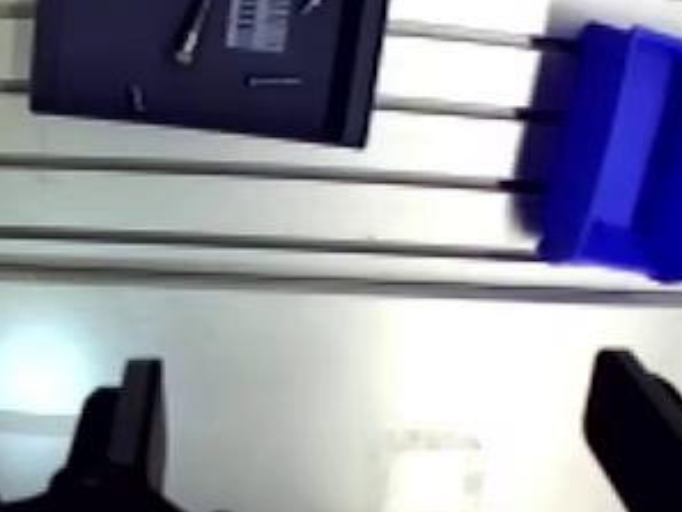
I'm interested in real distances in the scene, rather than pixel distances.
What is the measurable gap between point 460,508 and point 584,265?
22.5 cm

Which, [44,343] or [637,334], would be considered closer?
[44,343]

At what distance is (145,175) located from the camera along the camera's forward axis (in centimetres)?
56.3

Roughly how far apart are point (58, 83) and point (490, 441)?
40.8 centimetres

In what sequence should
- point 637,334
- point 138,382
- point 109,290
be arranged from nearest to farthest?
point 138,382, point 109,290, point 637,334

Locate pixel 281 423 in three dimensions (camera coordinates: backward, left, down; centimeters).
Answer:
(-63.2, 4.2, 12.1)

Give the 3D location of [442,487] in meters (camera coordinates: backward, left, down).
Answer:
(-0.671, -0.081, 0.180)

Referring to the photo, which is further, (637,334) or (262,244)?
(637,334)

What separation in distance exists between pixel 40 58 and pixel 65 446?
0.942 feet

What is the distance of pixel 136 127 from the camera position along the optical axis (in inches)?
21.71

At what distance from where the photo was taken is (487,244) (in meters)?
0.616

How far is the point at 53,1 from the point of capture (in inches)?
19.55

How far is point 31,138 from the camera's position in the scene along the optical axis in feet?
1.783

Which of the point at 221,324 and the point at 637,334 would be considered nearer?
the point at 221,324

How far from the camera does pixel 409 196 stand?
1.952 feet

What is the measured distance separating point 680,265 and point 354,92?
25.3 cm

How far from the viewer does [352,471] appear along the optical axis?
25.80 inches

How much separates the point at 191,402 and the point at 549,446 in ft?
0.925

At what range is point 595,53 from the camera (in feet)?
1.790

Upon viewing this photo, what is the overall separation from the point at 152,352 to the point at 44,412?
94 mm

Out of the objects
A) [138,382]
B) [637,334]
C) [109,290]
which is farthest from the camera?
[637,334]

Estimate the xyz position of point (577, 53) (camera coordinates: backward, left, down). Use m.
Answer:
(-0.573, -0.162, -0.136)

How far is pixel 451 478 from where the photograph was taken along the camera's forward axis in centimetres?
67.0
